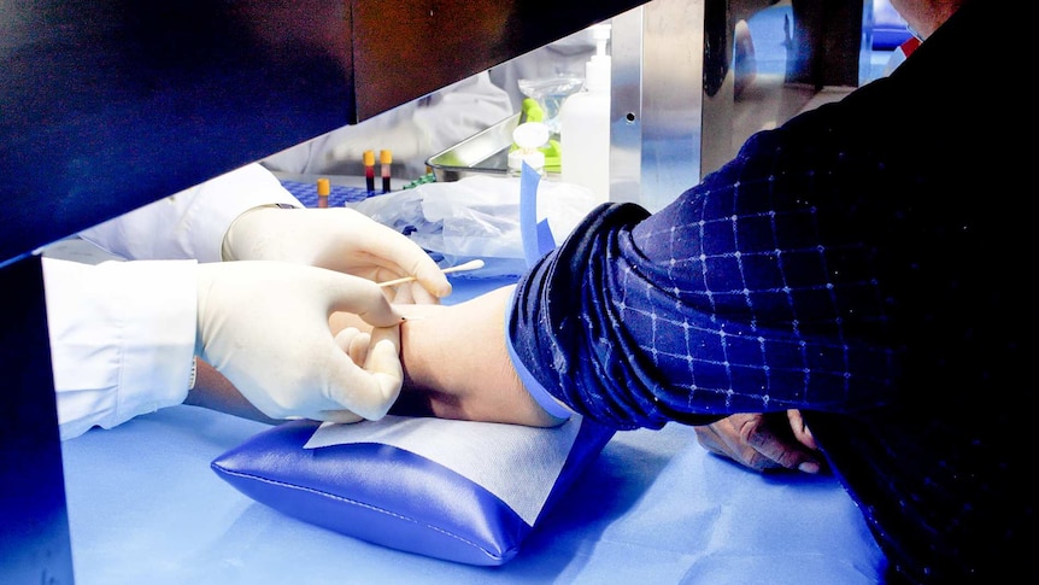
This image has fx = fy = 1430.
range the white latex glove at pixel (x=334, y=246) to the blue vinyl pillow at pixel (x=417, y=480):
217 mm
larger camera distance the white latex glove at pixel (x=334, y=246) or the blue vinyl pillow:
the white latex glove
